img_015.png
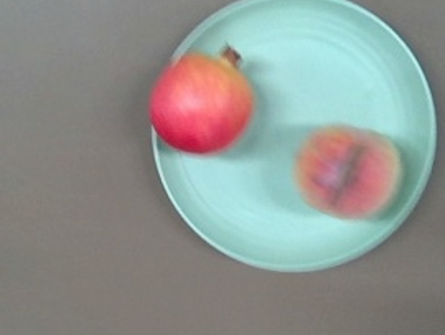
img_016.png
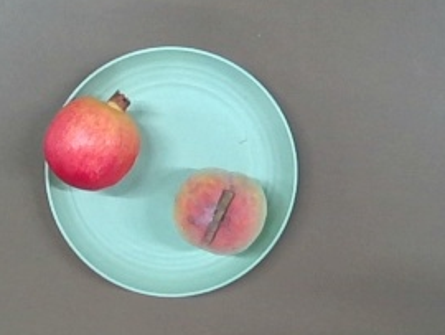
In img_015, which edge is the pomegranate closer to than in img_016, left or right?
Right.
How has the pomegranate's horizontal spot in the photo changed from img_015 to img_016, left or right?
Left.
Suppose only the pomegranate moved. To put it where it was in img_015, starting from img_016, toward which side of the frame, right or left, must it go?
Right.
